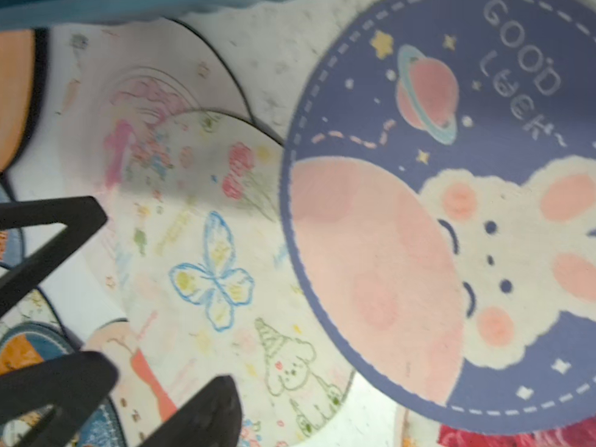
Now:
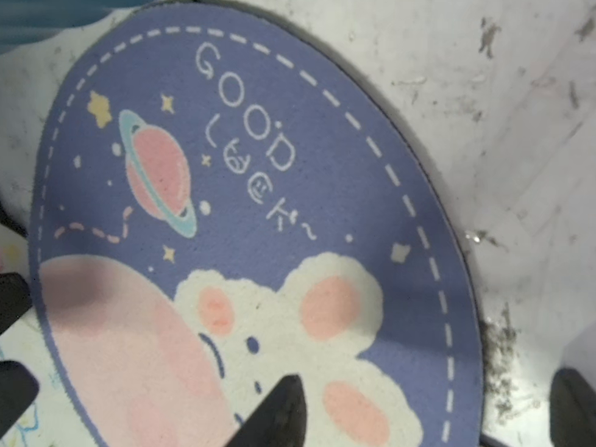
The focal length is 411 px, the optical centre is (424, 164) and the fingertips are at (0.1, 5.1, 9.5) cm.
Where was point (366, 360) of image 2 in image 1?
out of view
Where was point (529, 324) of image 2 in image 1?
out of view
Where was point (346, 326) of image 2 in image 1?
[582, 211]
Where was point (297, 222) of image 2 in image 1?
[551, 133]
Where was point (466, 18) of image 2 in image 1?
out of view
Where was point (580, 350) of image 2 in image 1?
out of view
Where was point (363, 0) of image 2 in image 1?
out of view
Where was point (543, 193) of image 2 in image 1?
out of view
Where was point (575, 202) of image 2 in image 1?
out of view
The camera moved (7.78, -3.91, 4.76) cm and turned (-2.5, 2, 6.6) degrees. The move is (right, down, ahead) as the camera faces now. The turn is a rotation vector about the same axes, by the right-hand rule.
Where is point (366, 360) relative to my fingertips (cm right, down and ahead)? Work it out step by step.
Same point in image 1: out of view, so can't triangulate
Depth ≈ 11.6 cm
Right of the camera ≈ -1.6 cm
Down from the camera ≈ 5.2 cm
Offset = (right, down, depth) − fingertips = (-1.6, 5.2, 11.6) − (0.1, 5.1, 9.5) = (-1.7, 0.1, 2.1) cm
If I closed now, would that point be between the fingertips? no
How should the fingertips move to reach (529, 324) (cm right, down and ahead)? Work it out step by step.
Same point in image 1: out of view, so can't triangulate
Depth ≈ 9.7 cm
Right of the camera ≈ 2.5 cm
Down from the camera ≈ 3.5 cm
Offset = (right, down, depth) − fingertips = (2.5, 3.5, 9.7) − (0.1, 5.1, 9.5) = (2.4, -1.6, 0.2) cm
If I closed now, would that point be between the fingertips? maybe
